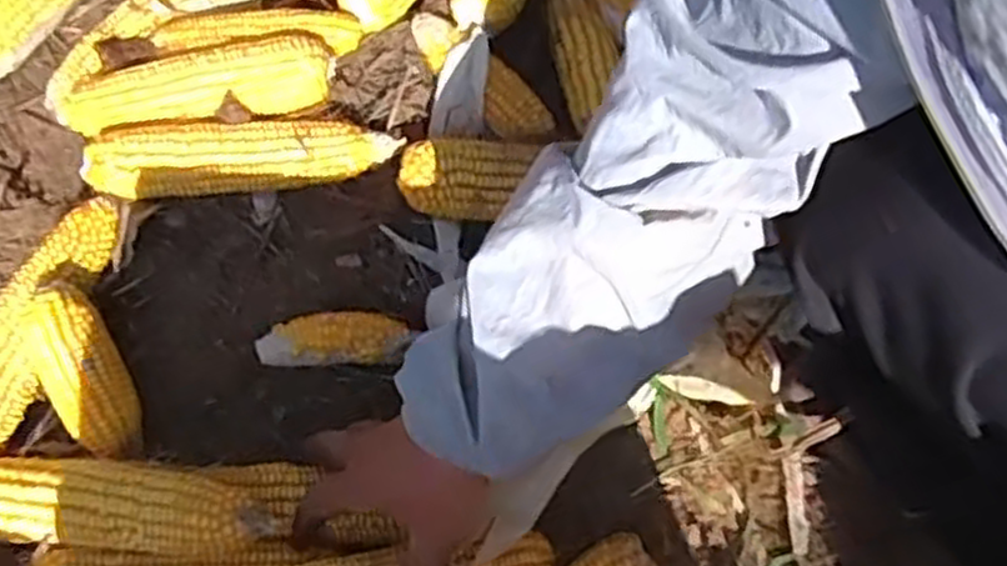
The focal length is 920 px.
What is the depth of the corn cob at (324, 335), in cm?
62.2
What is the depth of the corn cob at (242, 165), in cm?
66.1
